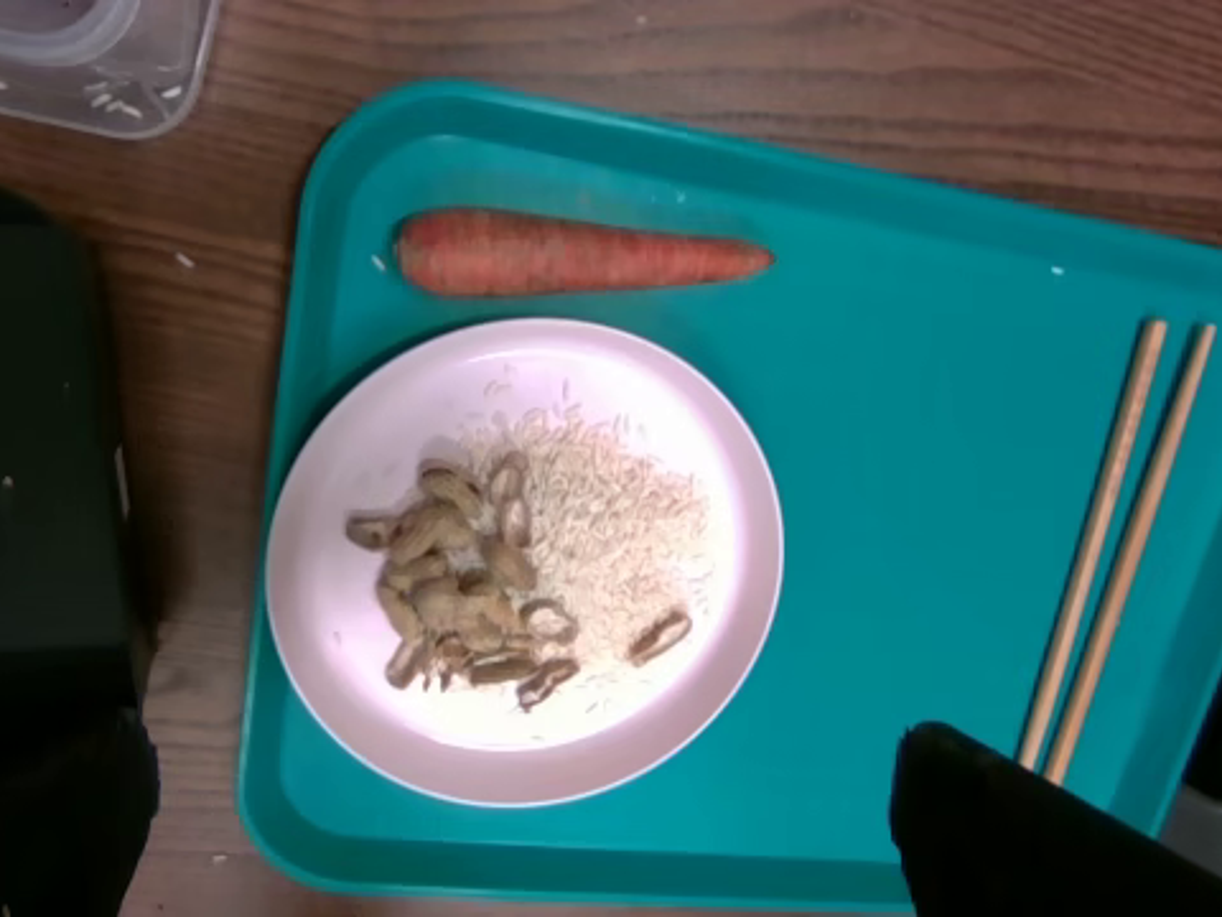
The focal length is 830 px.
| grip width for the carrot | 22 millimeters |
| width (the white plate) | 187 millimeters |
| Distance (the white plate seen at <505, 368>, the carrot seen at <477, 253>) | 44 millimeters |
